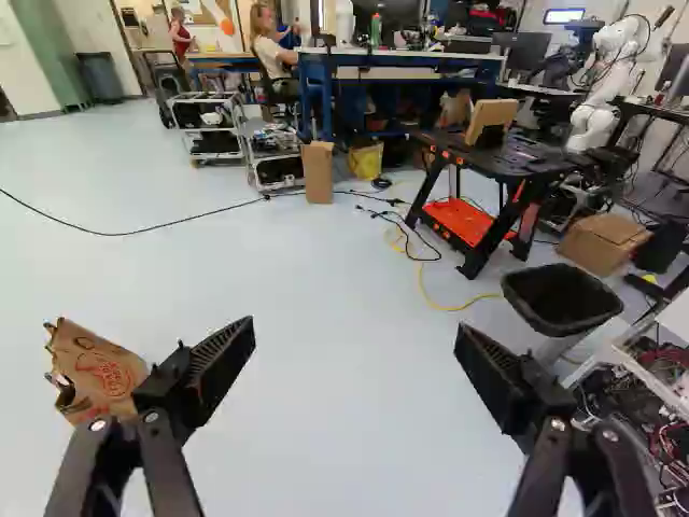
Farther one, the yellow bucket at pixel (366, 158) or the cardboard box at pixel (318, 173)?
The yellow bucket, by depth.
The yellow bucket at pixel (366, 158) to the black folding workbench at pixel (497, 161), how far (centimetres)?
My estimate is 150.7 cm.
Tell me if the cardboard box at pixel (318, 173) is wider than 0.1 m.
Yes.
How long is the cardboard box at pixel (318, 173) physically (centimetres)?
49.1 cm.
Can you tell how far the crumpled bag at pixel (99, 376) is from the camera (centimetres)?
Its depth is about 82.7 cm.
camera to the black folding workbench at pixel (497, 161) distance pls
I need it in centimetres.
Roughly 130.4 cm from the viewpoint.
